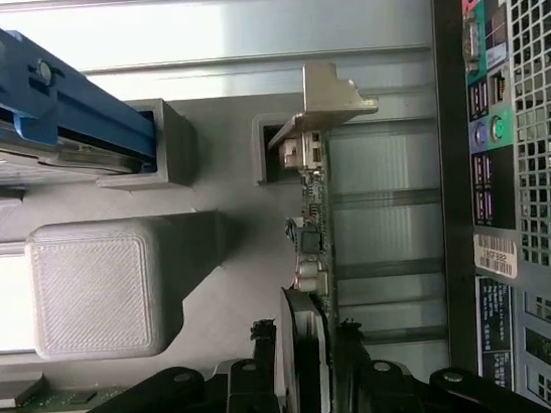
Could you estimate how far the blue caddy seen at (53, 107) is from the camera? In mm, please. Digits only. 100
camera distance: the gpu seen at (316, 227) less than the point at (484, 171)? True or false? True.
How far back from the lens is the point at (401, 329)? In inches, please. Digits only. 8.8
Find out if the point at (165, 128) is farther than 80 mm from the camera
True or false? True.
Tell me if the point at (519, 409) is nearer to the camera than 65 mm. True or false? False.
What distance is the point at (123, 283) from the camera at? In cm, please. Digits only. 7.9
